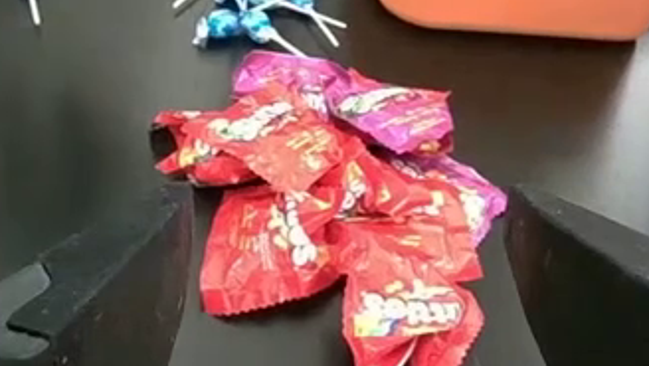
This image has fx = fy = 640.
Question: If the photo were rotated 90 degrees clockwise, which would be further left: the lollipop at <254, 20> or the purple packet at <398, 115>? Format: JSON
Answer: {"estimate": "the purple packet"}

Question: After mirroring the image top-to-bottom, on which side of the gripper, left or right, would the purple packet at <398, 115> sit? Format: JSON
Answer: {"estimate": "right"}

Question: Pushing the purple packet at <398, 115> over toward the lollipop at <254, 20>: right or left, camera view? Format: JSON
Answer: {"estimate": "left"}

